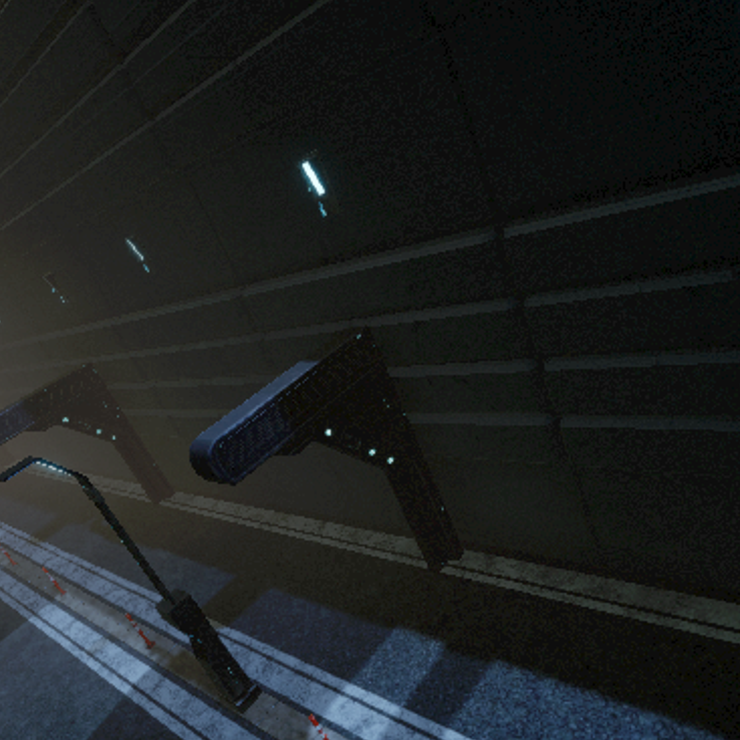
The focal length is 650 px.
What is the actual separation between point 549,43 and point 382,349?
5075mm

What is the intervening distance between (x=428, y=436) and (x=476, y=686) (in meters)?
4.20

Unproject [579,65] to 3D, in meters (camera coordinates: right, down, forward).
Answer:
(2.15, -3.05, 7.10)

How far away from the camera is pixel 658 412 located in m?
8.15

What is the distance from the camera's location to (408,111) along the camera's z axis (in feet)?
28.4

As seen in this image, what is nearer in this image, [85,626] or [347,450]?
[347,450]

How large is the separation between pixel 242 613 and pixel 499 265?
9238mm

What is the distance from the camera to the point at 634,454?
28.5ft

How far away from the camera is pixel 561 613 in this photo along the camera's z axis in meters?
9.94

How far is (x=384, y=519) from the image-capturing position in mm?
14076

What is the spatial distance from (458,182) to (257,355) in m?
6.30

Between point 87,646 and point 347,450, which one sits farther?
point 87,646

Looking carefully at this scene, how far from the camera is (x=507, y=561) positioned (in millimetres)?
11611

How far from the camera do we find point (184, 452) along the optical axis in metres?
19.3

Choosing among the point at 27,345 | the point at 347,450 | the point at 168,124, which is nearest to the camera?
the point at 347,450

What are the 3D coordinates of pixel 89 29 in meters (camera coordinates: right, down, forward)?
(-4.61, -5.50, 11.55)

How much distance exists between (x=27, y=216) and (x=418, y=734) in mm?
15353

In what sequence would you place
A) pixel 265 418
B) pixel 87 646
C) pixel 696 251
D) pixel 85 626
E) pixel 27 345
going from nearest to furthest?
pixel 696 251 → pixel 265 418 → pixel 87 646 → pixel 85 626 → pixel 27 345

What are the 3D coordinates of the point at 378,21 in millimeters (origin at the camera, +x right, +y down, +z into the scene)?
(96, -3948, 8090)

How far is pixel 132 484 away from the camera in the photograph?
23490mm

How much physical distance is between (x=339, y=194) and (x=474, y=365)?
326 cm

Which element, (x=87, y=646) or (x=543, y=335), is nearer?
(x=543, y=335)

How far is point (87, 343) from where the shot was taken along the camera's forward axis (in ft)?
62.3
